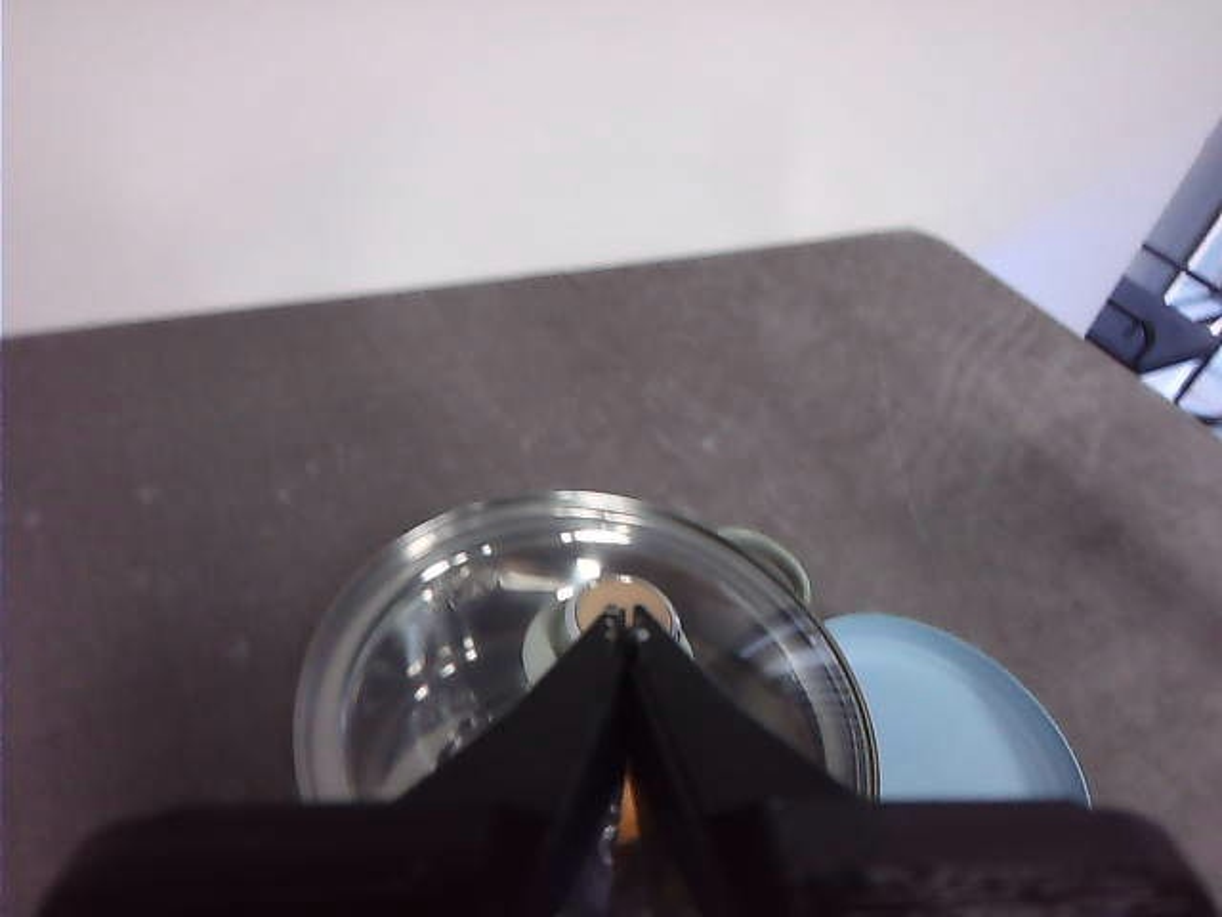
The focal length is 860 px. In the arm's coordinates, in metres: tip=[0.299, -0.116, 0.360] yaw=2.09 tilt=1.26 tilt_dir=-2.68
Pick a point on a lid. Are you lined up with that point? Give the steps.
Lid: pixel (434, 640)
Going straight down, the gripper lands: below the picture
Gap right in the picture ~ -0.049 m
Gap up in the picture ~ 0.173 m
Picture right, in the arm's axes = (cos(yaw), sin(yaw)) = (cos(2.09), sin(2.09)) = (-0.496, 0.868)
Picture up, in the arm's axes = (-sin(yaw), cos(yaw)) = (-0.868, -0.496)
Move = gap right * picture right + gap up * picture up = -0.049 * (-0.496, 0.868) + 0.173 * (-0.868, -0.496) = (-0.126, -0.128) m
Goal = tip + move = (0.299, -0.116) + (-0.126, -0.128) = (0.173, -0.244) m
Length of the move = sqrt((-0.126)**2 + (-0.128)**2) = 0.180 m
Lined up (within 0.02 m)? 0.180 >= 0.02, so no
